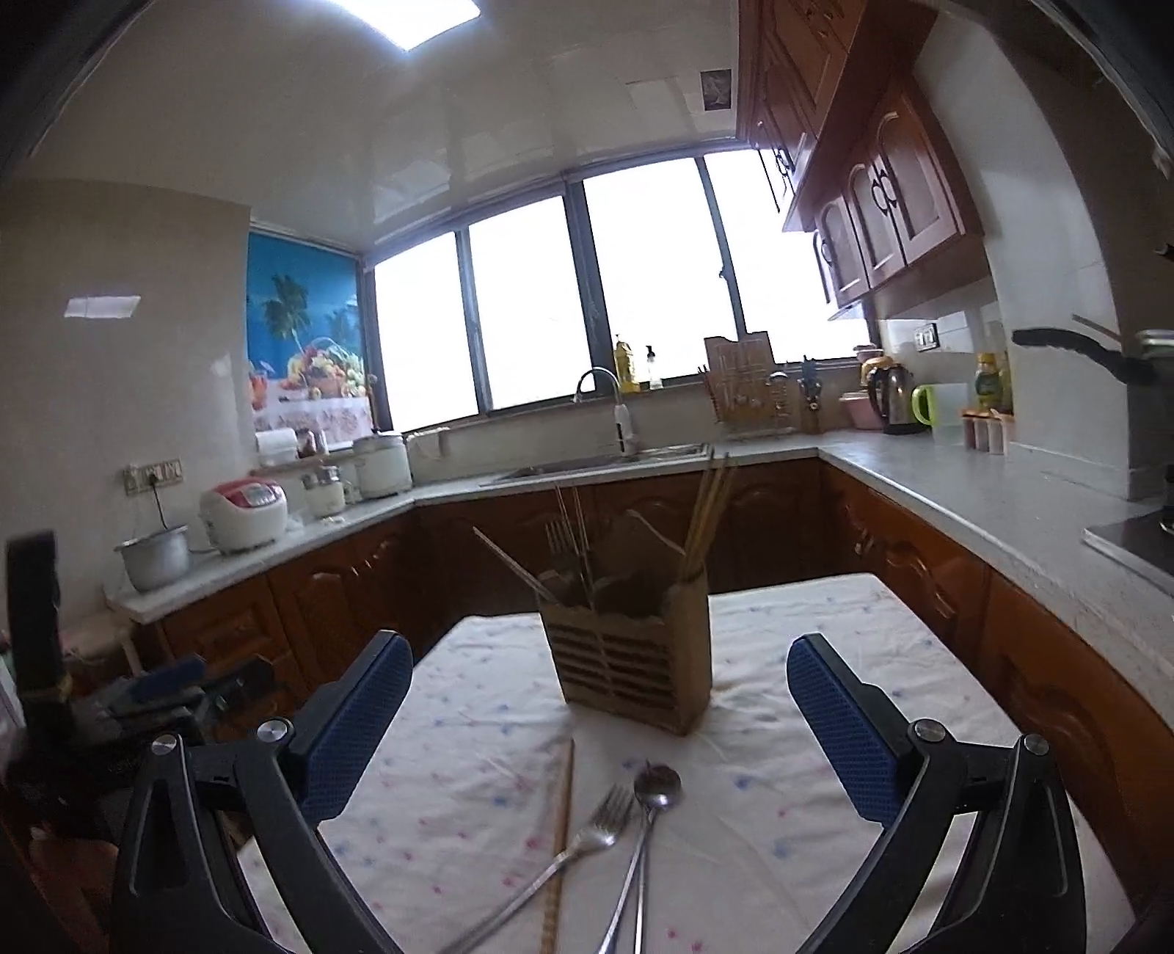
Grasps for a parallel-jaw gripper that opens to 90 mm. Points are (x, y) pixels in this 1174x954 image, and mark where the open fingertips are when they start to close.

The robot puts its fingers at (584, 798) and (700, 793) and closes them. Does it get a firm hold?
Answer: Yes

